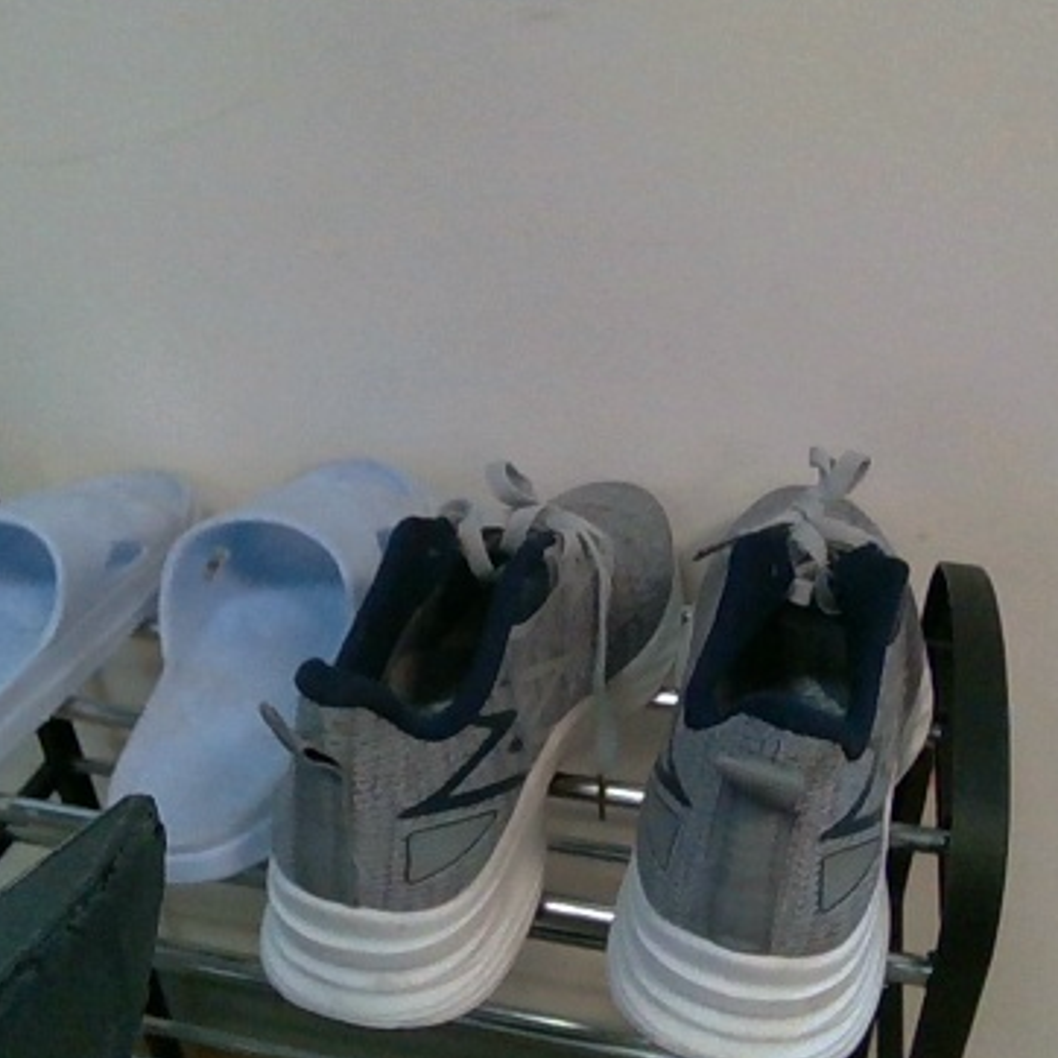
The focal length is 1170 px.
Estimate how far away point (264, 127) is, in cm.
52.2
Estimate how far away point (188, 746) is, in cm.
43.9
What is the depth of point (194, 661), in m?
0.481
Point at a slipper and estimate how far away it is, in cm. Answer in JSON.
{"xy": [10, 600], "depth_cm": 49.8}
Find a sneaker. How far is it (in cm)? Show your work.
Position in the image: (749, 930)
Edge pixels: (670, 736), (892, 785)
Apparent span = sqrt((892 - 670)^2 + (785 - 736)^2) = 227 px
True span ≈ 6.6 cm
Distance from the camera = focal length * true span / apparent span = 1170 * 6.6 / 227 = 34.0 cm
